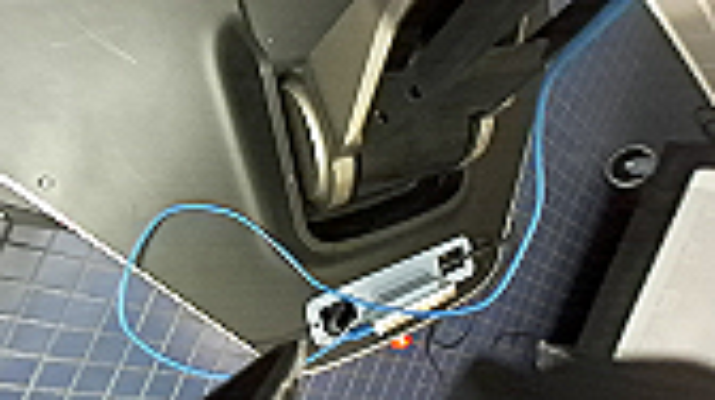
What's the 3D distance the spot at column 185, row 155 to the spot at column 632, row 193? 1464 millimeters
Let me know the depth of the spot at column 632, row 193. 1299 millimeters
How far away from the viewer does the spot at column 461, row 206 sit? 466 millimeters
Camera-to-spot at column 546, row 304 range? 1189 millimeters
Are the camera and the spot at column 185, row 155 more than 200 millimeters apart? Yep
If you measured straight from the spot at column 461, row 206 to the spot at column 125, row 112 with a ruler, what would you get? 361 millimeters
